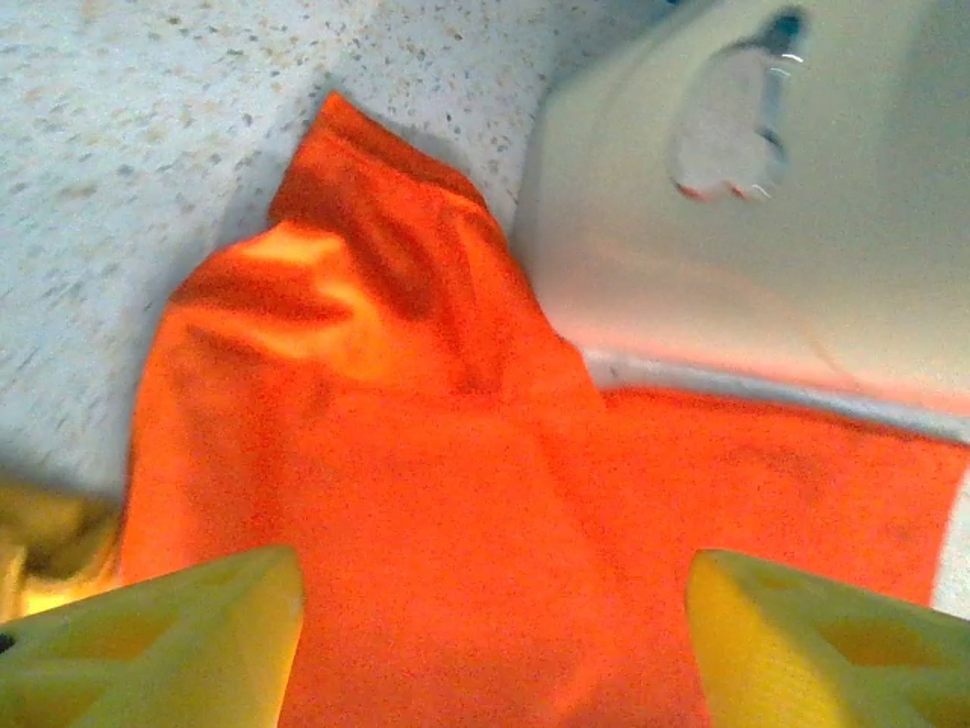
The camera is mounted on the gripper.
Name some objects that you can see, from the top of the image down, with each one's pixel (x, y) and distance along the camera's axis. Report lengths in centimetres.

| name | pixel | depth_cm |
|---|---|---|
| orange cloth | [370, 384] | 22.9 |
| yellow object | [56, 548] | 18.3 |

